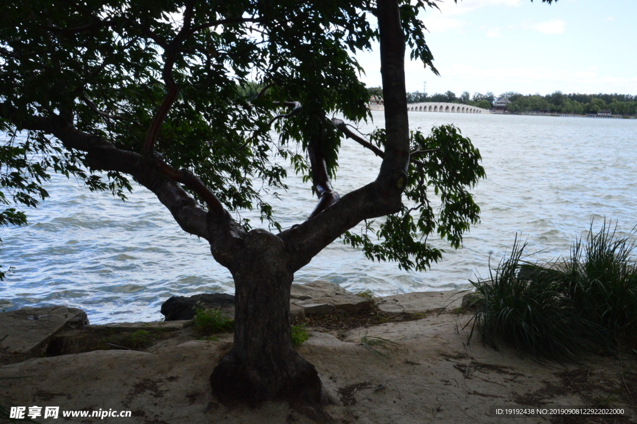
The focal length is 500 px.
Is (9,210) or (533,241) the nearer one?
(9,210)

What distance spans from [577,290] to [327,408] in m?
3.10

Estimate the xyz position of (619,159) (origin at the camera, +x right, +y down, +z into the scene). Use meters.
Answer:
(26.24, -4.60, 43.56)

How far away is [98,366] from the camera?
4375 millimetres

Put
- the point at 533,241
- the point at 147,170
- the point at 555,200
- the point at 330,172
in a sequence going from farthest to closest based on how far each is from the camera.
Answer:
1. the point at 555,200
2. the point at 533,241
3. the point at 330,172
4. the point at 147,170

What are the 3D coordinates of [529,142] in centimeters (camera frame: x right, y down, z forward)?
(2468, -807, 5847)

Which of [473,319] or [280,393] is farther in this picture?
[473,319]

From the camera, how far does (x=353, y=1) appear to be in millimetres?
4598

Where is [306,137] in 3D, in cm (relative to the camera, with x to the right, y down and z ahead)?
(-13, -79, 532)

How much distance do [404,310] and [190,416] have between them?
4.48 metres

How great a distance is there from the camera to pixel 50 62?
18.5 feet

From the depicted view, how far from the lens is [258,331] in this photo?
3.96 m

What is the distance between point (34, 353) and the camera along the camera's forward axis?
201 inches

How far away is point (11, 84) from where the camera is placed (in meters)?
4.87

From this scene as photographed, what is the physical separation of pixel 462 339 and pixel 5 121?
22.8ft

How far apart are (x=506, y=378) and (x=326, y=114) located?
3.32 m

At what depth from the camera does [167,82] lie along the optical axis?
14.7 feet

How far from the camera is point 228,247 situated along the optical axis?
4160 mm

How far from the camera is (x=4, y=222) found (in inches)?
287

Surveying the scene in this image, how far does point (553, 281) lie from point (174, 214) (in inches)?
158

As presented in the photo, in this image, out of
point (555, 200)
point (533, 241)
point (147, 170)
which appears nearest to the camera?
point (147, 170)

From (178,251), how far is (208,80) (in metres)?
12.1
